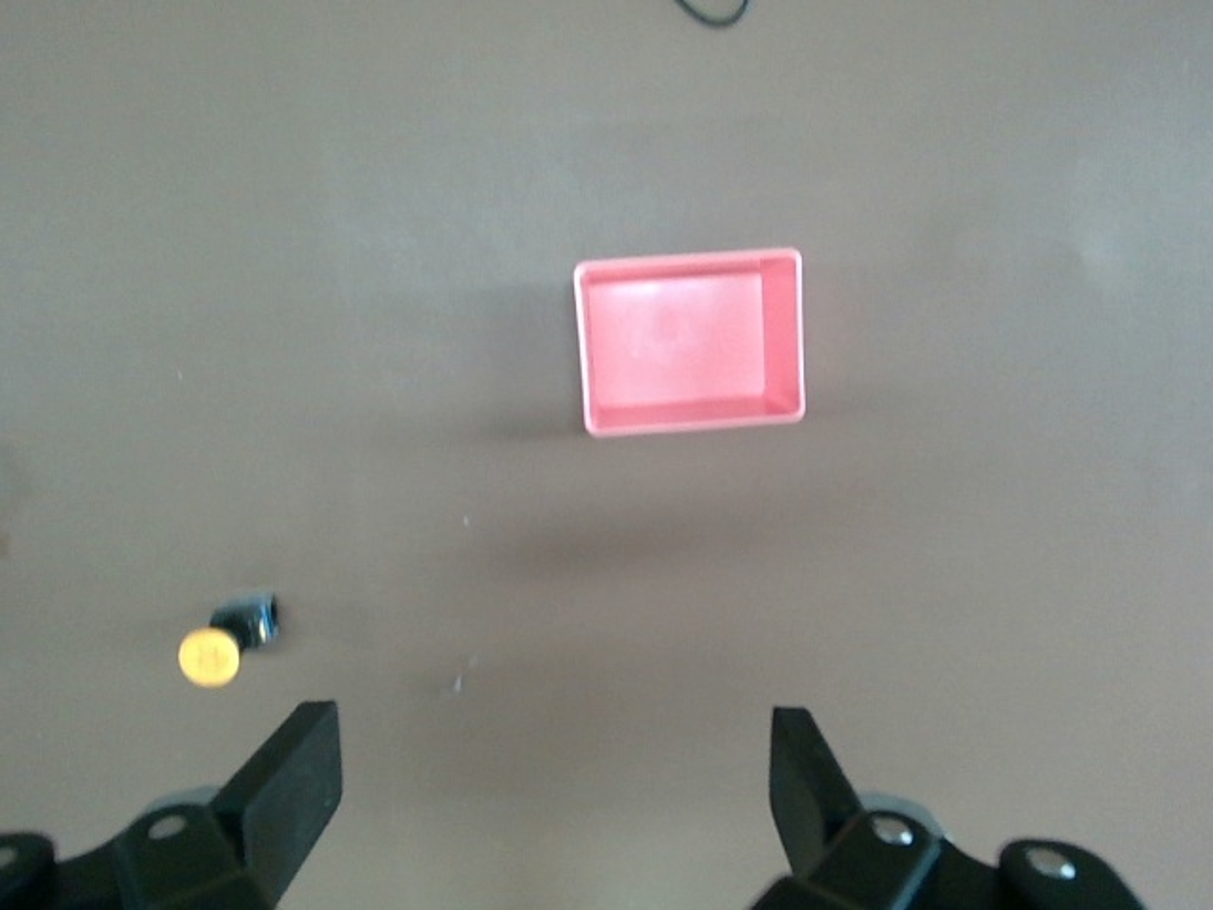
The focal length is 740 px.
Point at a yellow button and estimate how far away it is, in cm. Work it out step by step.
Pixel: (209, 655)
Edges: (179, 657), (239, 657)
Apparent size = 239 − 179 = 60 px
True size ≈ 3.8 cm
Distance = focal length × true size / apparent size = 740 × 3.8 / 60 = 46.9 cm
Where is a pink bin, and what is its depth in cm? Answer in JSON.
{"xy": [692, 345], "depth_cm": 54.0}
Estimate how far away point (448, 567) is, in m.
0.562
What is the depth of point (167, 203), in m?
0.505
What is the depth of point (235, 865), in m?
0.103
